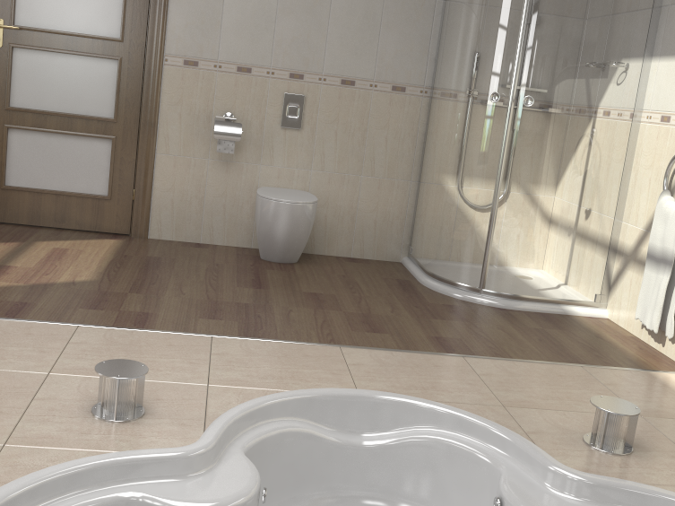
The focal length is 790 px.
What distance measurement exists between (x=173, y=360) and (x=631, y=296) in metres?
2.32

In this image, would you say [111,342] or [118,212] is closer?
[111,342]

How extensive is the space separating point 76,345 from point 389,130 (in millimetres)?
2502

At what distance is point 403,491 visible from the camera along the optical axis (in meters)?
2.62

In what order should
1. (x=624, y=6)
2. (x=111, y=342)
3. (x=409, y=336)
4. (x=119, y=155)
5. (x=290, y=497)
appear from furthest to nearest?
(x=119, y=155)
(x=624, y=6)
(x=409, y=336)
(x=111, y=342)
(x=290, y=497)

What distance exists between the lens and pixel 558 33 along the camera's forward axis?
12.6ft

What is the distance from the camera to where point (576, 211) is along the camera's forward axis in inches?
158

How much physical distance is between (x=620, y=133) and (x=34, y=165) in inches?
126

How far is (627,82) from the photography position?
392cm

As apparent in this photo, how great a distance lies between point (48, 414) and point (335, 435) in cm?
90

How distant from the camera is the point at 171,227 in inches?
183

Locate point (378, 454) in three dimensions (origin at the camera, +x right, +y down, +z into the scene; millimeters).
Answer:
(133, 652, 2616)

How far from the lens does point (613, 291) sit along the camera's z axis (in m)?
4.10

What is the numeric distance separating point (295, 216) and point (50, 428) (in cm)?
226

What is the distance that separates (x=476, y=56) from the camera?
403cm

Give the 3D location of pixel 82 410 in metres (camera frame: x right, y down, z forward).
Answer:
(-0.73, 0.45, 2.28)

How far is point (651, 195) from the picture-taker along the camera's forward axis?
382 centimetres

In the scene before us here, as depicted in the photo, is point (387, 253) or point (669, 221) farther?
point (387, 253)

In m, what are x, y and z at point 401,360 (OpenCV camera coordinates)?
(0.24, 0.41, 3.07)

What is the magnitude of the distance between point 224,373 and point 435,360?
34.4 inches

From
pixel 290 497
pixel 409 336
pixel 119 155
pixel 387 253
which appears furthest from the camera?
pixel 387 253

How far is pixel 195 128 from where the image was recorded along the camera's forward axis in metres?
4.55

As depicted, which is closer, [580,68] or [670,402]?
[670,402]
